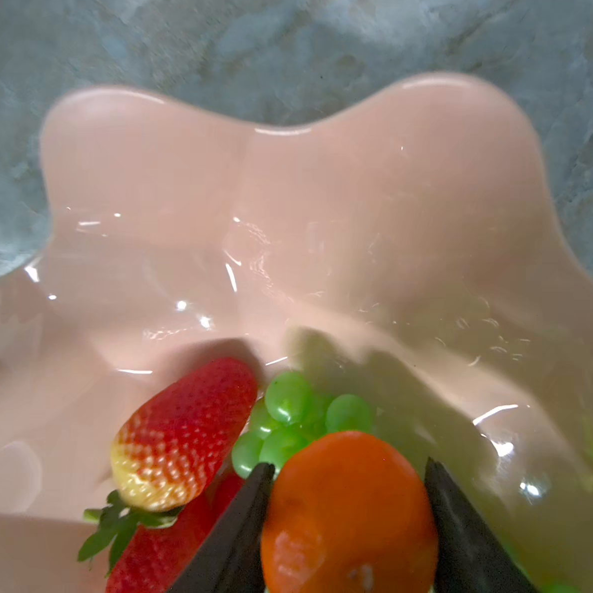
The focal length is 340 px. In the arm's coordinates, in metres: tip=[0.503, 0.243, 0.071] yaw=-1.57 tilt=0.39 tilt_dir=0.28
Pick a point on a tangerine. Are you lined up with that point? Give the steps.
Tangerine: at (348, 512)
Going straight down, the gripper lands at: (344, 482)
Offset right in the picture ~ 0.004 m
Offset up in the picture ~ 0.011 m (measured parallel to the ground, though from here the point appears below the landing spot)
Picture right, in the arm's axes = (cos(yaw), sin(yaw)) = (cos(-1.57), sin(-1.57)) = (0.001, -1.000)
Picture up, in the arm's axes = (-sin(yaw), cos(yaw)) = (1.000, 0.001)
Move = offset right * picture right + offset up * picture up = 0.004 * (0.001, -1.000) + 0.011 * (1.000, 0.001) = (0.011, -0.004) m
Target = tip + move = (0.503, 0.243) + (0.011, -0.004) = (0.514, 0.239) m
Distance to move = sqrt(0.011**2 + (-0.004)**2) = 0.012 m
Lined up (within 0.02 m)? 0.012 < 0.02, so yes
